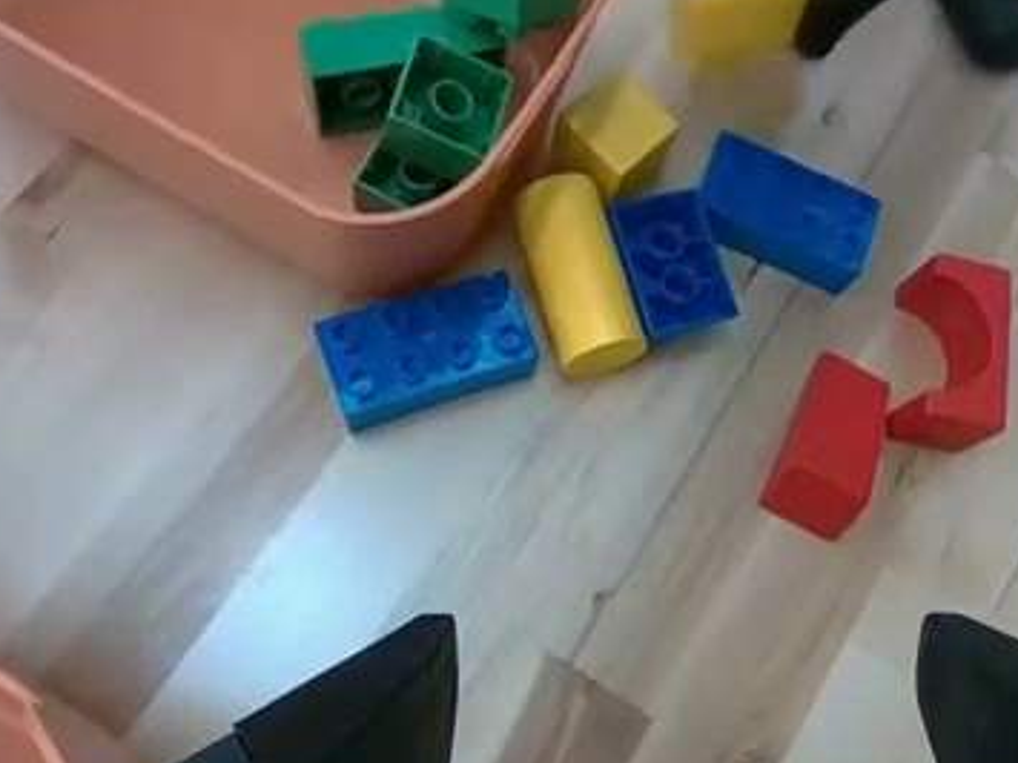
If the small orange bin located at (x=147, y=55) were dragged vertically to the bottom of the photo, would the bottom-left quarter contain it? yes
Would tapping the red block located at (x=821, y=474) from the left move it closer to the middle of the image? no
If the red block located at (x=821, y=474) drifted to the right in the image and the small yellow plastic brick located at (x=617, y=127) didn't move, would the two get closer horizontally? no
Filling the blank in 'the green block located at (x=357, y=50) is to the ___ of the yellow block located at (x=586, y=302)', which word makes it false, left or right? right
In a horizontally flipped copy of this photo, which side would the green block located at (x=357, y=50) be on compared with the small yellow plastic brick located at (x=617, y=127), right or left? right
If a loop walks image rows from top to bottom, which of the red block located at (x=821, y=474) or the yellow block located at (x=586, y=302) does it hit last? the red block
